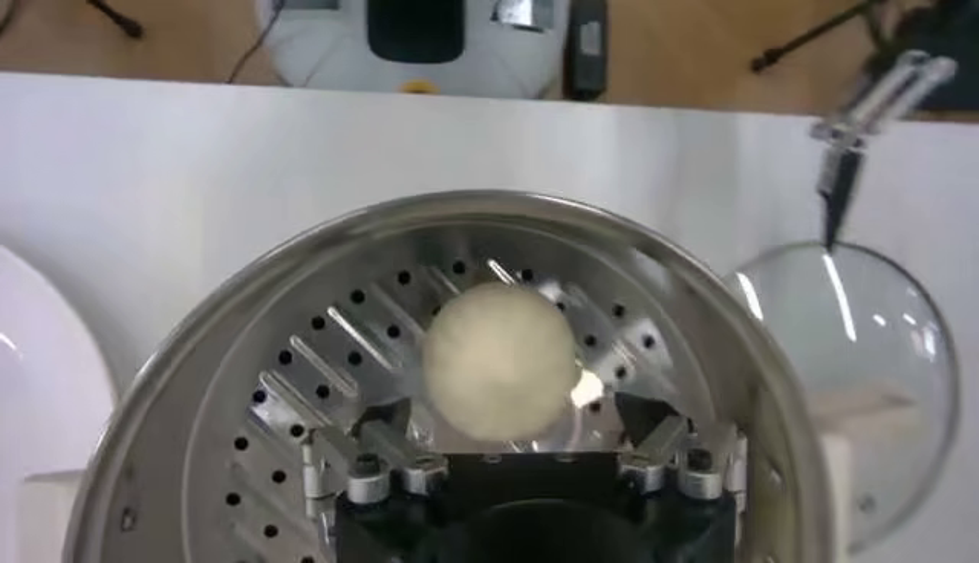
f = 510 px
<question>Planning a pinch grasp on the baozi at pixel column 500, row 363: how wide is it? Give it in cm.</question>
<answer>~7.3 cm</answer>
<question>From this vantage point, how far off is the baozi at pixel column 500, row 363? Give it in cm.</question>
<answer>~21.3 cm</answer>
